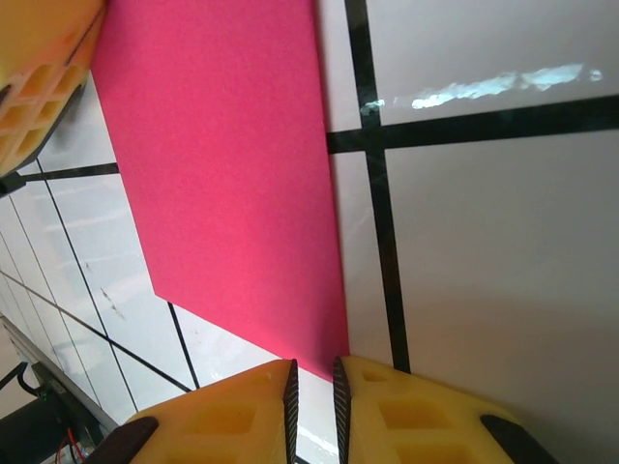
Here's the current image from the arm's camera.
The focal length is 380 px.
Q1. What depth would a depth sensor at the camera report for point [579, 424] in m? Round it.
A1. 0.06

Q2. What's the depth to point [118, 68] in m? Round it.
A2. 0.11

Q3. i need the depth for point [314, 405]
[m] Round it.
A3. 0.11

Q4. camera to point [149, 263] distance pls
[m] Round it.
A4. 0.15

